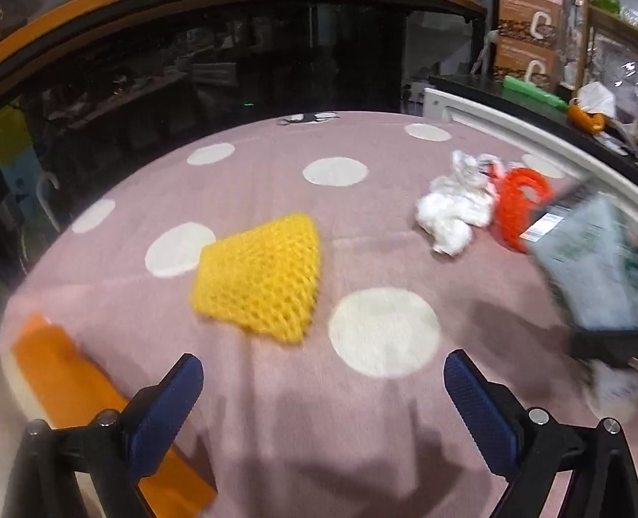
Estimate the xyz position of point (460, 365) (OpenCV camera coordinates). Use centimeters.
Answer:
(5.0, 3.8, 9.4)

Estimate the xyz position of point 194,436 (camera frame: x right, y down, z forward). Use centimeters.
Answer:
(-7.0, 9.8, 13.5)

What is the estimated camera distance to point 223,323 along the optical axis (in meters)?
0.190

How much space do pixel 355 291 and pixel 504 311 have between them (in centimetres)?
11.0

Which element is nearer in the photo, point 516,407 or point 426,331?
point 516,407

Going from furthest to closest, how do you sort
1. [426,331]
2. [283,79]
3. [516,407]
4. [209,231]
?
[283,79] > [209,231] > [426,331] > [516,407]

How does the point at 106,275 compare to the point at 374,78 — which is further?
the point at 374,78

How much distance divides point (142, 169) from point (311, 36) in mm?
1217

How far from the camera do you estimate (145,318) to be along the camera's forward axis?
195 mm

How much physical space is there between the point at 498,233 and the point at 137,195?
1.349 ft

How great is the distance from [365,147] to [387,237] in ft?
0.590

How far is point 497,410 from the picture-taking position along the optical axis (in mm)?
67

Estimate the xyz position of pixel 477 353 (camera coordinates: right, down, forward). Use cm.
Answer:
(9.9, 5.8, 16.4)

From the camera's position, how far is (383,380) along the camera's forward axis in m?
0.158

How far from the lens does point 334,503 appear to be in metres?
0.110

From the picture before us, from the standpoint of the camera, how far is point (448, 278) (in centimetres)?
20.8

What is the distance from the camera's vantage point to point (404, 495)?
0.110 m

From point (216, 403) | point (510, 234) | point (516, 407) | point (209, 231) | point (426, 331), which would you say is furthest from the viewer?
point (209, 231)

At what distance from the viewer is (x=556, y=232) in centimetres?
9.2

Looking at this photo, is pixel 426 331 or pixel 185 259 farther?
pixel 185 259

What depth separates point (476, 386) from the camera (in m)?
0.081

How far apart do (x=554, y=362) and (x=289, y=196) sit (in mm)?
271

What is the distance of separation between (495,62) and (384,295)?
0.891 m
